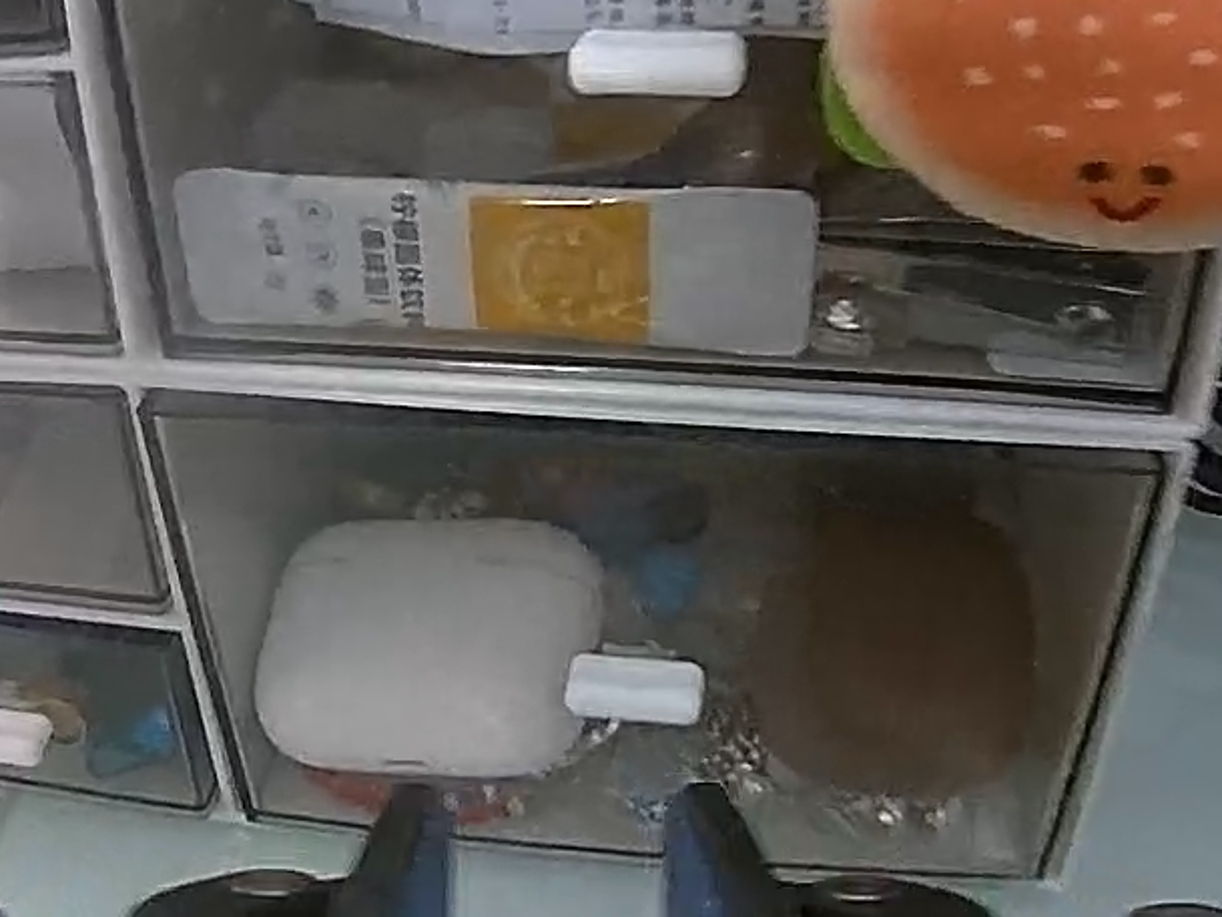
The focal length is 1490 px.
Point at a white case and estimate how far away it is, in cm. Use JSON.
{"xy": [436, 651], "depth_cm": 23.0}
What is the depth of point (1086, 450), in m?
0.190
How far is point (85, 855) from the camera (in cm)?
25.0
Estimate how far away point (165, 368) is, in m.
0.204
